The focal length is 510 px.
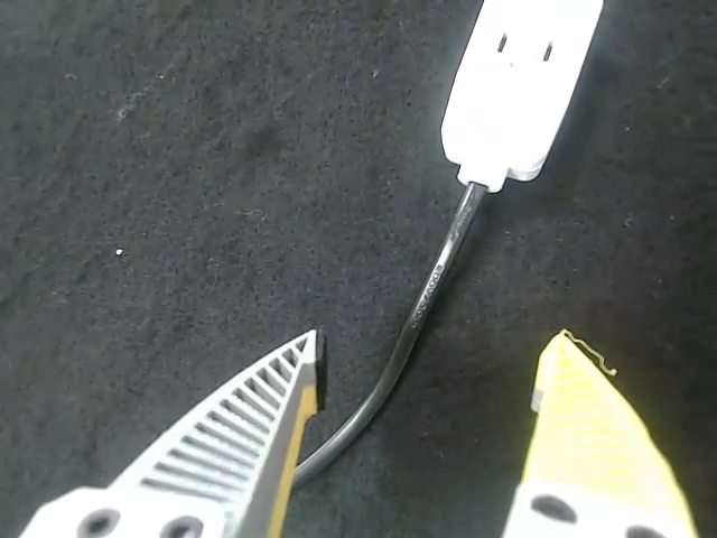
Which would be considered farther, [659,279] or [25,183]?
[25,183]

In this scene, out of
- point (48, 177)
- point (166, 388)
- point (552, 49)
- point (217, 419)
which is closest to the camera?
point (217, 419)

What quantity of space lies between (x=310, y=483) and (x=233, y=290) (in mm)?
62

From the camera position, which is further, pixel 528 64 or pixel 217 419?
pixel 528 64

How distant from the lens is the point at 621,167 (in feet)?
0.464

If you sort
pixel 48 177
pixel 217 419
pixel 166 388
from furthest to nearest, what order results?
pixel 48 177
pixel 166 388
pixel 217 419

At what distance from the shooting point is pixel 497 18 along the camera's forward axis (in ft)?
0.455

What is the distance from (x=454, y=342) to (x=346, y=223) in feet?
0.157

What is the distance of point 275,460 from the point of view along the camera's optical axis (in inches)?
3.57

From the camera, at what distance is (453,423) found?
14.0cm

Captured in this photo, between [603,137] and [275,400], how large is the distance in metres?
0.115

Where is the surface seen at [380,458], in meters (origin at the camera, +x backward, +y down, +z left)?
(-0.143, 0.055, -0.010)

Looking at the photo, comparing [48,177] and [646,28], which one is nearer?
[646,28]

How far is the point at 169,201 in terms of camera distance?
0.174 meters

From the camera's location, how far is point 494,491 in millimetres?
135

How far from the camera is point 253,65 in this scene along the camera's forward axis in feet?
0.574

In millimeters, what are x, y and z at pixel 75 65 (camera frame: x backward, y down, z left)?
(-193, -74, 102)

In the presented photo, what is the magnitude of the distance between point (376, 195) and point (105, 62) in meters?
0.117

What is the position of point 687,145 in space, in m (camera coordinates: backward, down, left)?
(-0.138, -0.032, -0.092)

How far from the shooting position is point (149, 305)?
0.555ft

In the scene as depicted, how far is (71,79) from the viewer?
0.633 feet

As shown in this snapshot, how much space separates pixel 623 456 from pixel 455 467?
64mm

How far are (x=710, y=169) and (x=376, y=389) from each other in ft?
0.354
